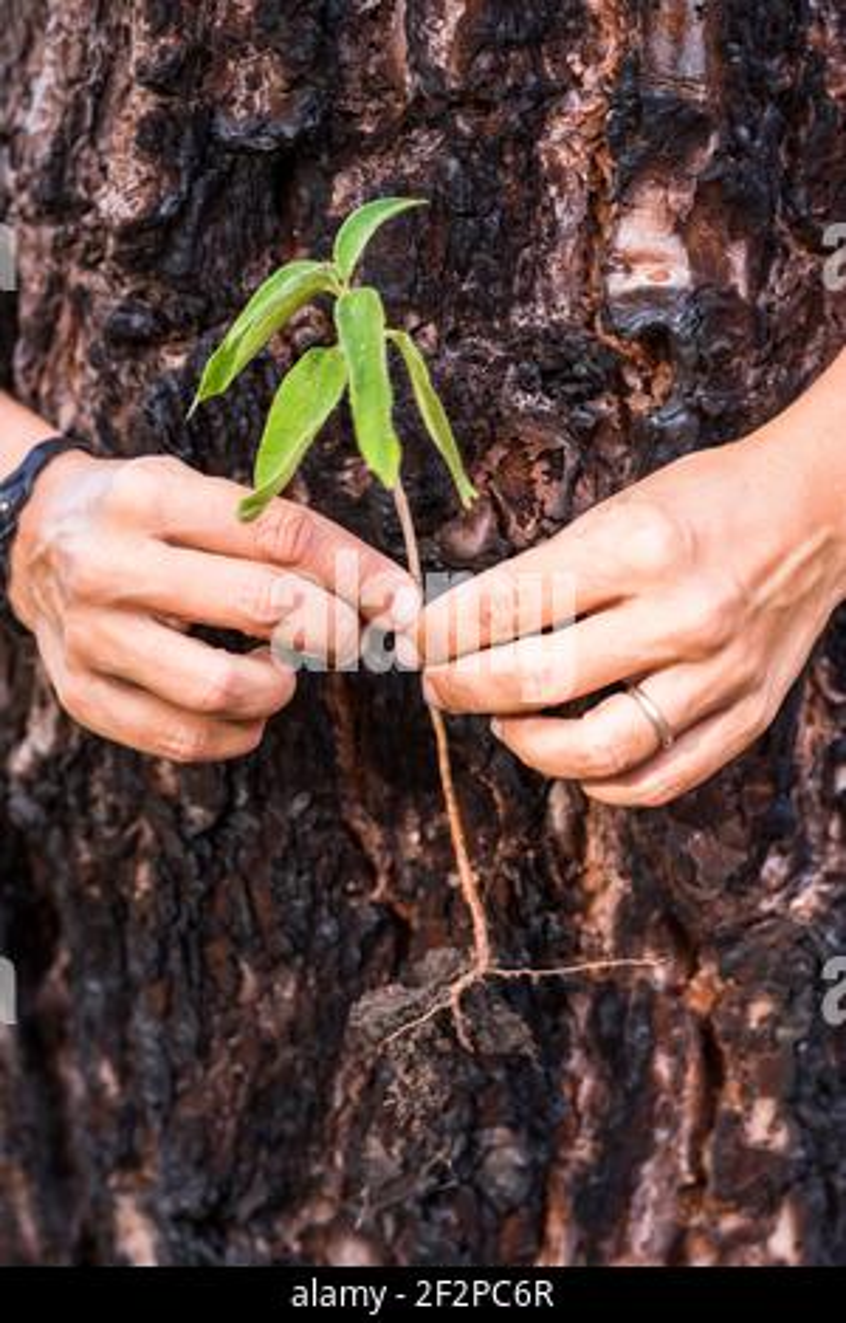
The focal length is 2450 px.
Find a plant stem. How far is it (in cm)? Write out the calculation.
Position in the image: (446, 771)
Opposite edges: (401, 483), (480, 974)
Apparent span = √((480 − 401)² + (974 − 483)²) = 497 px
Physical span ≈ 15.5 cm
Distance = focal length × physical span ÷ apparent span = 2450 × 15.5 ÷ 497 = 76.4 cm
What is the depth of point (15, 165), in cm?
84.4
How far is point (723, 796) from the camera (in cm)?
82.5
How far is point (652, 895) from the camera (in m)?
0.84
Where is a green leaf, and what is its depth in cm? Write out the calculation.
Position in the image: (370, 382)
Opposite edges: (356, 291), (387, 486)
Apparent span = √((387 − 356)² + (486 − 291)²) = 197 px
Physical span ≈ 5.3 cm
Distance = focal length × physical span ÷ apparent span = 2450 × 5.3 ÷ 197 = 65.9 cm
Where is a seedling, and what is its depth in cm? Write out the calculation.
Position in the image: (379, 452)
Opposite edges: (311, 266), (463, 1045)
Apparent span = √((463 − 311)² + (1045 − 266)²) = 794 px
Physical span ≈ 21.6 cm
Distance = focal length × physical span ÷ apparent span = 2450 × 21.6 ÷ 794 = 66.6 cm
